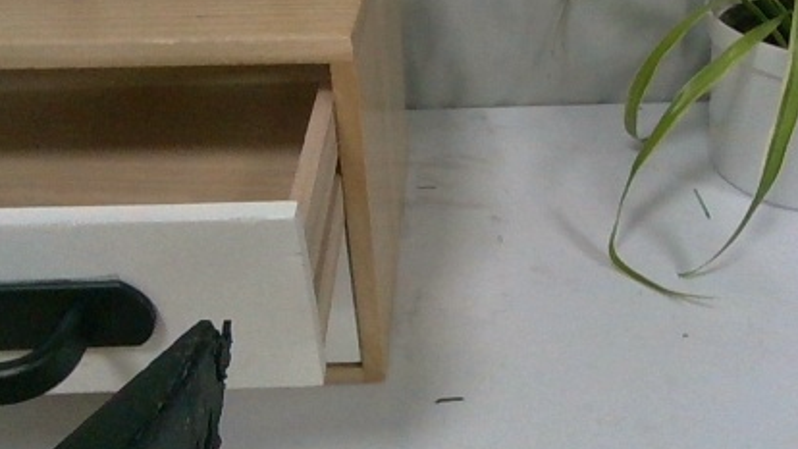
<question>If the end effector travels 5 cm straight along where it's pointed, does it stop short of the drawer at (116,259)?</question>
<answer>yes</answer>
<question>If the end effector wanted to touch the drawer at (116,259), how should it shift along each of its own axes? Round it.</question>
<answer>left 11 cm; down 8 cm; forward 12 cm</answer>
